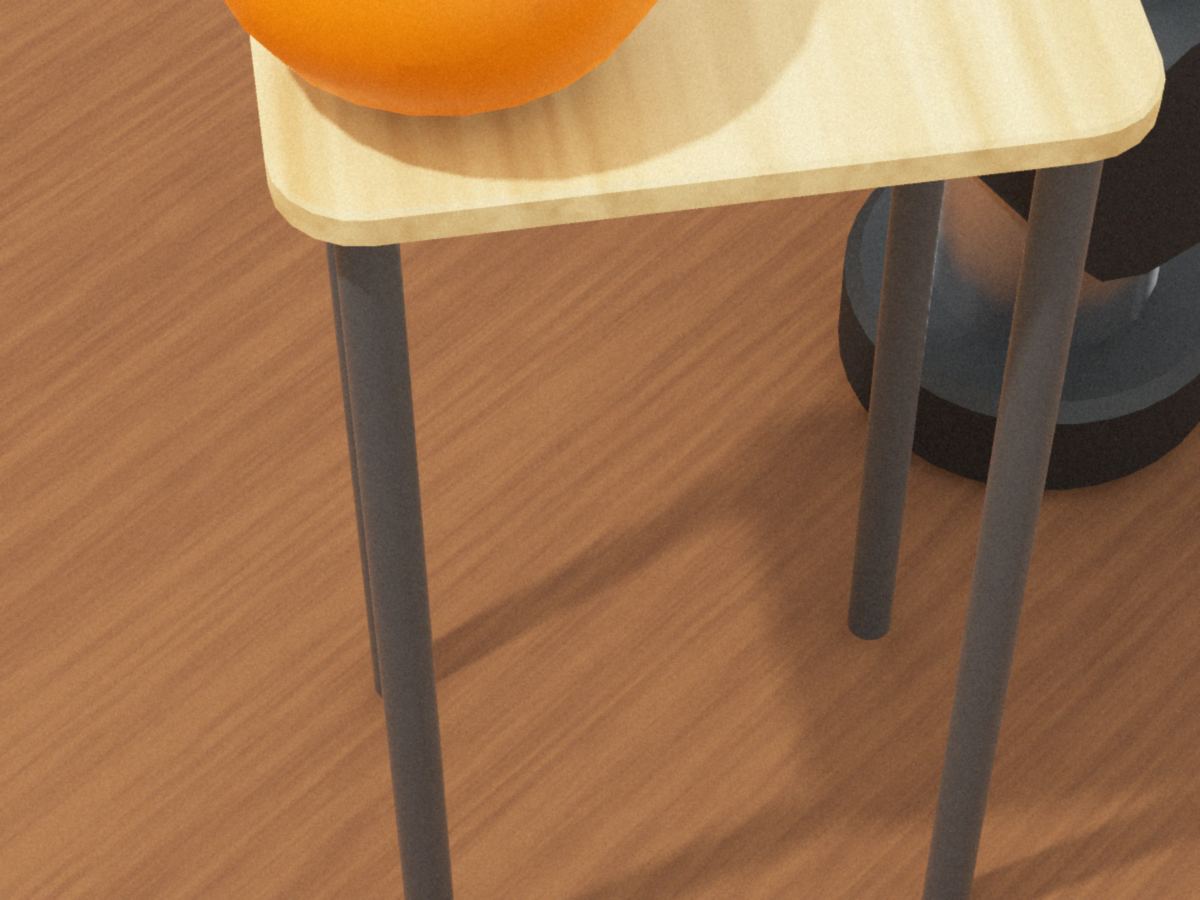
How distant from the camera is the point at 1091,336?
0.765 metres

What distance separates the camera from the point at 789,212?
0.844 metres

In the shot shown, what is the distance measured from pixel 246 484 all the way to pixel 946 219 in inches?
7.55

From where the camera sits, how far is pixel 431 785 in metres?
0.621

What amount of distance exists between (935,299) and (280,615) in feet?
0.606

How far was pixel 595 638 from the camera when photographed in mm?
755

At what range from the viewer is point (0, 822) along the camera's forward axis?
72.3cm

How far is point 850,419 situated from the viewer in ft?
2.617

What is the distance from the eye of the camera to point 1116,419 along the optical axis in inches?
29.87

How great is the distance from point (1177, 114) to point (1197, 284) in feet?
0.332

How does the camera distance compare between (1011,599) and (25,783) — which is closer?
(1011,599)

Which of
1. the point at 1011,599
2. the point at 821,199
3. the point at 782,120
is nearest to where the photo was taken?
the point at 782,120

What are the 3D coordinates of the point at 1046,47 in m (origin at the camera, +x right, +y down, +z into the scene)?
(0.074, -0.066, 0.501)

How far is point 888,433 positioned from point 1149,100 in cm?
20.5

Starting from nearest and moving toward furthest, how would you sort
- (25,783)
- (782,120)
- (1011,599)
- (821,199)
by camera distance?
1. (782,120)
2. (1011,599)
3. (25,783)
4. (821,199)

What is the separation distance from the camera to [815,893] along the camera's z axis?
0.710 metres

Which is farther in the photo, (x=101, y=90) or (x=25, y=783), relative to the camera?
(x=101, y=90)

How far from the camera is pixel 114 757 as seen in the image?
734mm

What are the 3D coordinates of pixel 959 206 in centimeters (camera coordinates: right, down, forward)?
(8.8, -6.0, 74.7)

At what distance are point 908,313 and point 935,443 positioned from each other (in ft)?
0.407

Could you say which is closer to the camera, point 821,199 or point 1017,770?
point 1017,770

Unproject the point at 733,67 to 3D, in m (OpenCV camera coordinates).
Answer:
(0.022, -0.063, 0.498)

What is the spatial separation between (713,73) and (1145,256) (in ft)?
0.830
